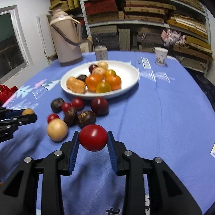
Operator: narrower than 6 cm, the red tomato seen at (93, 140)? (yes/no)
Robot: yes
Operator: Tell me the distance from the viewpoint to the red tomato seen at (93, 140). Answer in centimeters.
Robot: about 10.0 cm
